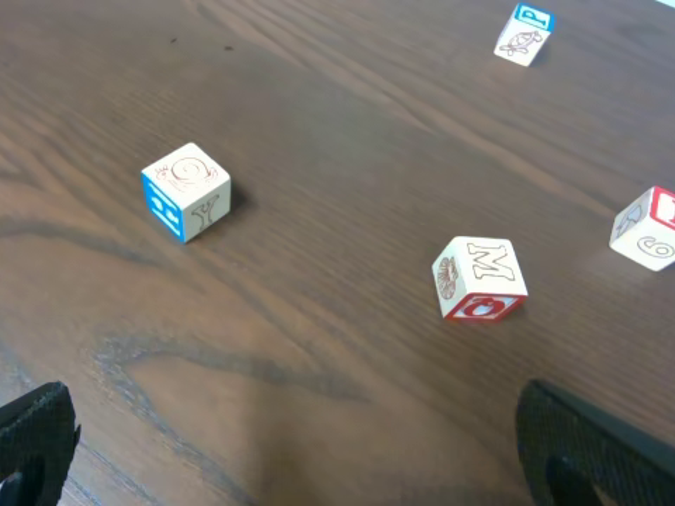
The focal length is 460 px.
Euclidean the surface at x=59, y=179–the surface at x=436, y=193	209 millimeters
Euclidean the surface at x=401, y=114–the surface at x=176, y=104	146 millimeters
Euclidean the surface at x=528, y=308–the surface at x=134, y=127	238 millimeters
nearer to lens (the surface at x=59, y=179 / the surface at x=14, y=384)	The surface at x=14, y=384
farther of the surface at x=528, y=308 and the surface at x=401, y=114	The surface at x=401, y=114
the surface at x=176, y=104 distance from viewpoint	270 millimeters
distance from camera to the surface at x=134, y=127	253 millimeters
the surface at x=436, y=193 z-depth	276 millimeters
